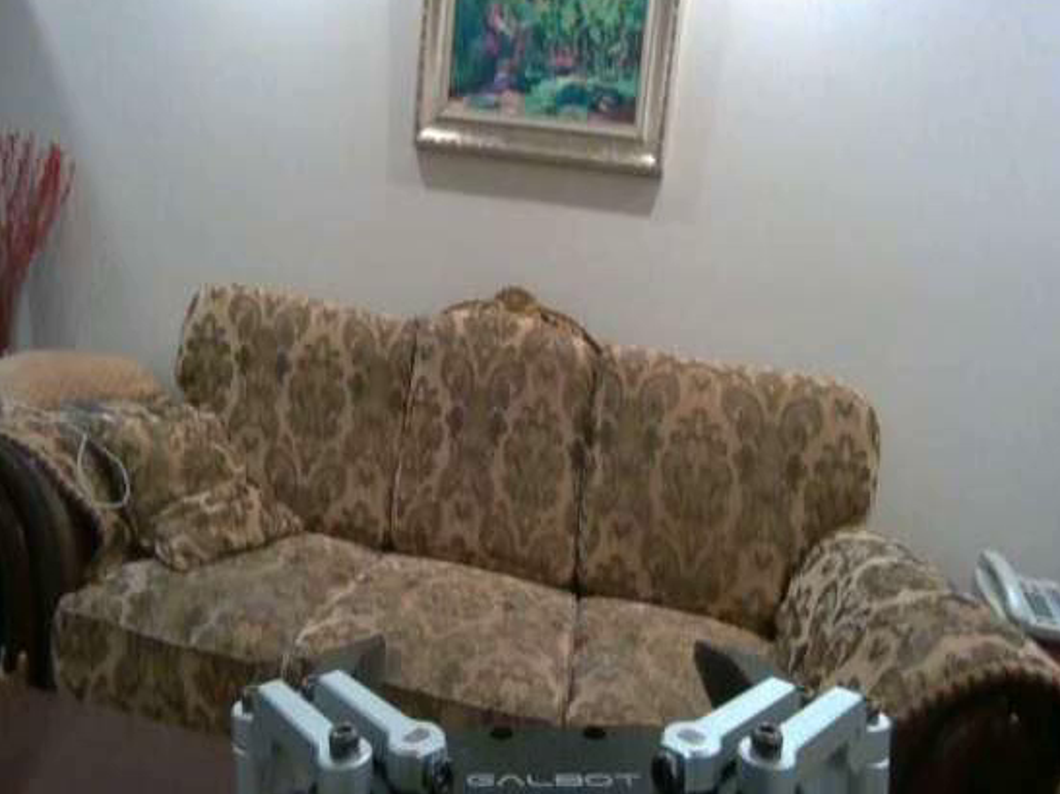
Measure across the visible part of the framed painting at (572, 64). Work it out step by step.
Real size ≈ 79.0 cm
Opposite edges: (421, 50), (670, 74)
Size in the image = √((670 - 421)² + (74 - 50)²) = 250 px
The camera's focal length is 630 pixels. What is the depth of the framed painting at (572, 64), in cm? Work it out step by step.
Distance from the camera = focal length × real size / size in the image = 630 × 79.0 / 250 = 199.1 cm
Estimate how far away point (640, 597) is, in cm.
170.6
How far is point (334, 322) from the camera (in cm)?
190.7
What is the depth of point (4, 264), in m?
2.197
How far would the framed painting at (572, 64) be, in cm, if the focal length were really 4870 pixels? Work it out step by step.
Distance from the camera = focal length × real size / size in the image = 4870 × 79.0 / 250 = 1538.9 cm
